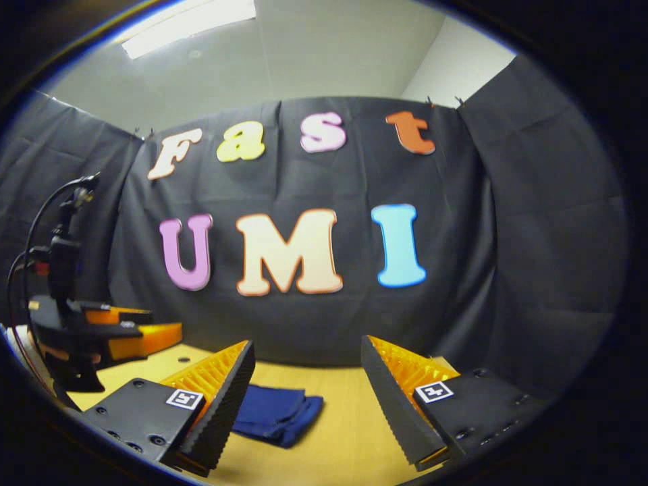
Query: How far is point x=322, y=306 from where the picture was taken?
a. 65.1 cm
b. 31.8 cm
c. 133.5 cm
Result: a. 65.1 cm
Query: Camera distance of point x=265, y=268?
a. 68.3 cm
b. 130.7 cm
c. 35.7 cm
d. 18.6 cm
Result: a. 68.3 cm
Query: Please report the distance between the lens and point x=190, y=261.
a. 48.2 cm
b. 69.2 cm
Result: b. 69.2 cm
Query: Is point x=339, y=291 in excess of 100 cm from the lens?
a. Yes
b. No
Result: b. No
